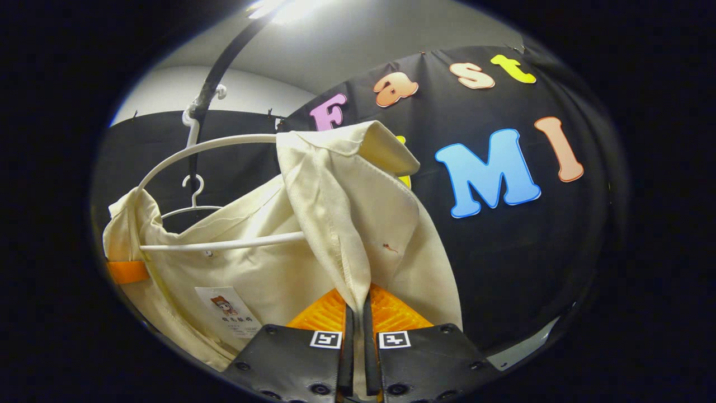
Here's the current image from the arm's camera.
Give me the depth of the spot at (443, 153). 564 millimeters
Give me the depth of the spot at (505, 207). 448 millimeters
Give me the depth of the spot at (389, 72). 656 millimeters
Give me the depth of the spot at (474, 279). 501 millimeters
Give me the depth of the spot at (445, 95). 531 millimeters
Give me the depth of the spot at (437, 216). 588 millimeters
